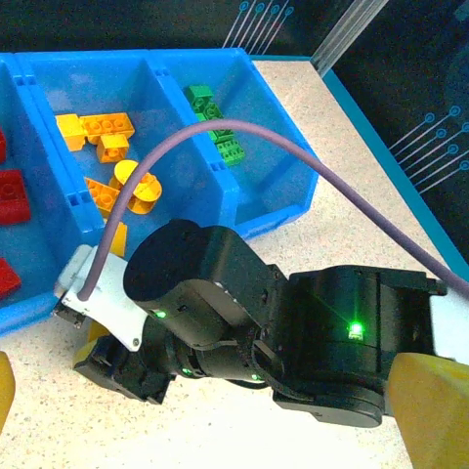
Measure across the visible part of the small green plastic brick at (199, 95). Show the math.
Actual span ~ 3.1 cm
Opposite edges: (194, 85), (205, 106)
Span in pixels = sqrt((205 - 194)**2 + (106 - 85)**2) = 24 px
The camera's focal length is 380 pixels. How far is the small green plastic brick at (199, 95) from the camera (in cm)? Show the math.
Depth = focal length * actual span / span in pixels = 380 * 3.1 / 24 = 49.1 cm
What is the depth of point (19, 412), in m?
0.331
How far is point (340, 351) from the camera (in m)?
0.195
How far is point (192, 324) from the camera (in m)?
0.211
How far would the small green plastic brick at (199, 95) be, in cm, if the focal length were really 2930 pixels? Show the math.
Depth = focal length * actual span / span in pixels = 2930 * 3.1 / 24 = 378.5 cm
